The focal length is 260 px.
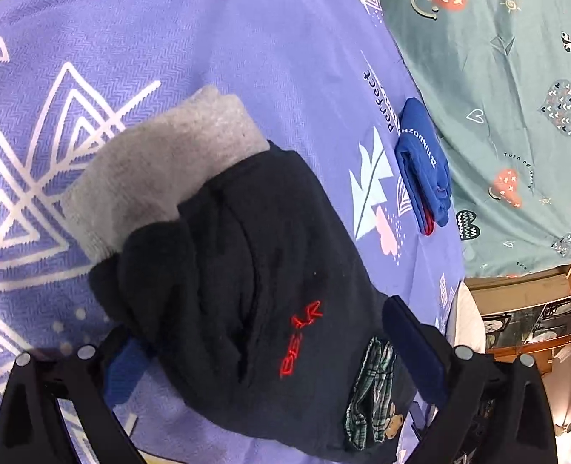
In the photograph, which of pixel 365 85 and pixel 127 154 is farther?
pixel 365 85

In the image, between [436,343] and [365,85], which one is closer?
[436,343]

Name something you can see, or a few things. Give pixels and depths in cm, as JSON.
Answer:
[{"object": "bed", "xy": [147, 37], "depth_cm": 10.4}]

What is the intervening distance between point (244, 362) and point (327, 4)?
41.0cm

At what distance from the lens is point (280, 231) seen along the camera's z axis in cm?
12.0

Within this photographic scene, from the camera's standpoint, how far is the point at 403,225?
0.400m

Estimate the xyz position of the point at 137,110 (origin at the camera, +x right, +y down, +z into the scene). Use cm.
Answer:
(-7.2, -6.0, 10.4)

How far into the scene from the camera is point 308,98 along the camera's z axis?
0.223 metres

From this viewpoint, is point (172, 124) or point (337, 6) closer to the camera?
point (172, 124)

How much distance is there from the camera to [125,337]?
75 millimetres

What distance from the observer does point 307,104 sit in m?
0.221

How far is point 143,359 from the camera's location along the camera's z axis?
78 mm

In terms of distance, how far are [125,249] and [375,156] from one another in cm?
32.6

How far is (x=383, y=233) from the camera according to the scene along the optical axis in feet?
1.085

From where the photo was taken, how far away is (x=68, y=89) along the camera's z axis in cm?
7.4

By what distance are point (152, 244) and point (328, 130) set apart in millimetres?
216

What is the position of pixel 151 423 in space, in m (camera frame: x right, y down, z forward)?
(-0.061, 0.090, 0.086)

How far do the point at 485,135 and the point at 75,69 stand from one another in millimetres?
760
